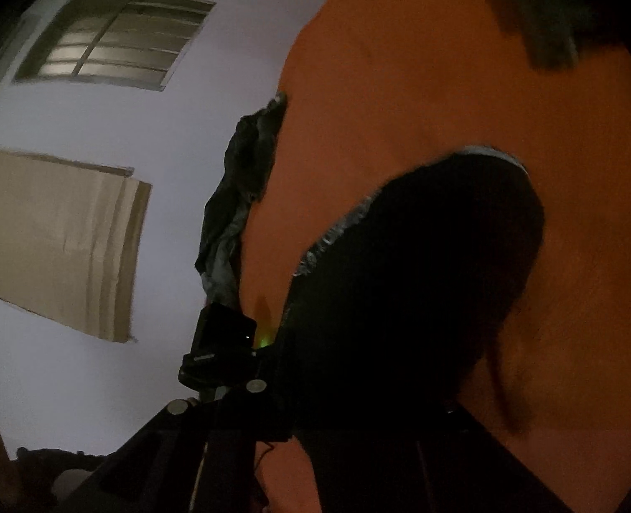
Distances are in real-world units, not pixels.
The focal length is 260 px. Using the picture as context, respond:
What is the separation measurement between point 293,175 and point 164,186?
61.5 cm

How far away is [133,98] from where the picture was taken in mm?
667

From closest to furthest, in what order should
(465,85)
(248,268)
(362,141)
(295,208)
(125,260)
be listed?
(465,85), (362,141), (295,208), (248,268), (125,260)

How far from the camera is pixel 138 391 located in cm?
78.9

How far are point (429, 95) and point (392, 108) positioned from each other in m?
0.052

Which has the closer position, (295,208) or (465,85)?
(465,85)

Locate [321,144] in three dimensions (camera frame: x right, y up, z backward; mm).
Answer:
(9, 167, -359)

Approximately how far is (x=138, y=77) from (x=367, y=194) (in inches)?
43.16

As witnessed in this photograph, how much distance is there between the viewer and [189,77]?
735 mm

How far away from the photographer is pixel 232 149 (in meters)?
0.673

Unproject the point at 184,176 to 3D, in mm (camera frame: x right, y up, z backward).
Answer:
(-465, 291, -801)

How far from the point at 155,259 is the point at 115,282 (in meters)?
0.181

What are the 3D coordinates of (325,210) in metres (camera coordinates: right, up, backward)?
(0.012, 0.056, -0.307)

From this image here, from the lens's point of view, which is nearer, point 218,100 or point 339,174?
point 339,174

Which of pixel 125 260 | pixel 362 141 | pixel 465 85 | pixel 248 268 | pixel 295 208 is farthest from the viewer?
pixel 125 260

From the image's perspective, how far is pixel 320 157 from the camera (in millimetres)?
355

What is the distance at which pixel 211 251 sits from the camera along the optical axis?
0.621 m

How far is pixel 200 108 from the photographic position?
2.557 feet

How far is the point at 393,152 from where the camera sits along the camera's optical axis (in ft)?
0.721

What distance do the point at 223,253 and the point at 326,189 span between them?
1.251 ft

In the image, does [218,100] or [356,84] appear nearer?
[356,84]

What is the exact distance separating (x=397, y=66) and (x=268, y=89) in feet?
2.701

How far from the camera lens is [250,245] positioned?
1.846ft
